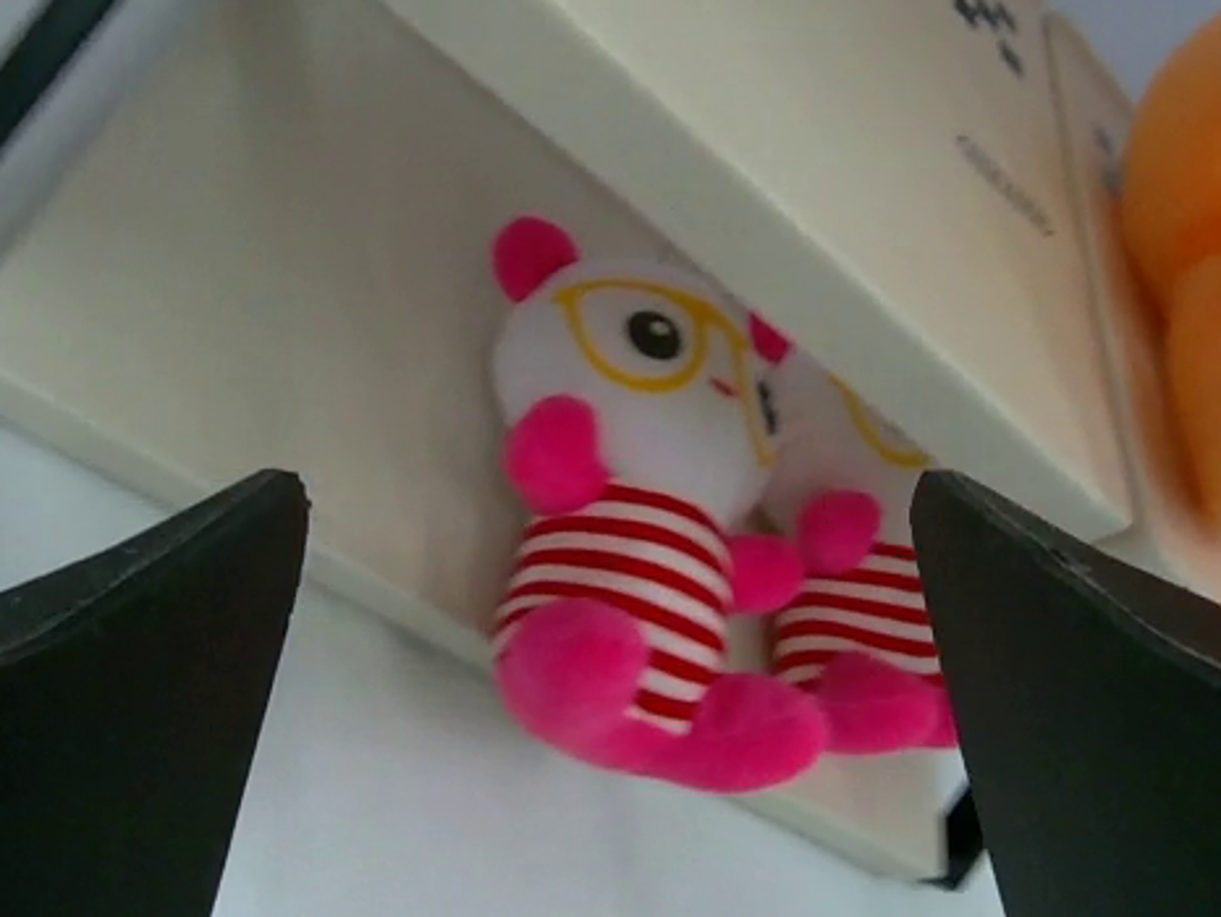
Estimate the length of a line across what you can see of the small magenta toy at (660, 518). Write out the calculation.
Real size: about 17.3 cm
Edge pixels: (660, 263), (660, 776)
Size in pixels = 776 - 263 = 513 px
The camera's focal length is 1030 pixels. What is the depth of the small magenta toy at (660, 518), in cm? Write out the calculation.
Depth = focal length * real size / size in pixels = 1030 * 17.3 / 513 = 34.7 cm
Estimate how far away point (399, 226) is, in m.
0.385
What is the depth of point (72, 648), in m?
0.086
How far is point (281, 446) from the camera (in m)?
0.320
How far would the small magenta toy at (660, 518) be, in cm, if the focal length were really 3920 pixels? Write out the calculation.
Depth = focal length * real size / size in pixels = 3920 * 17.3 / 513 = 132.2 cm
